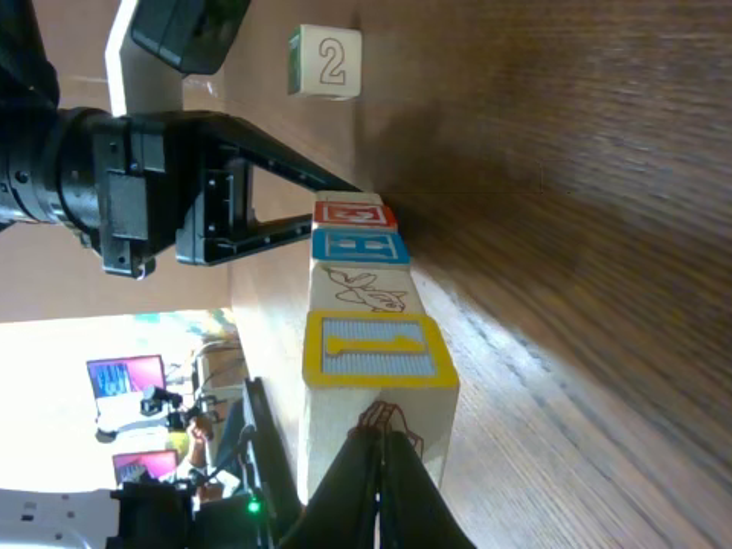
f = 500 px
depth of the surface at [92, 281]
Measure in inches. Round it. 34 in
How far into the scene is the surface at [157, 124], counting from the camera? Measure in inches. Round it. 8 in
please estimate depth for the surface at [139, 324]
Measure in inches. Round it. 94 in
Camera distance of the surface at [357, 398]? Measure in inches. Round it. 4 in
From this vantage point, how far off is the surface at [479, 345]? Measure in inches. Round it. 6 in
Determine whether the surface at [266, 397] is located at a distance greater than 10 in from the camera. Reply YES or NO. YES
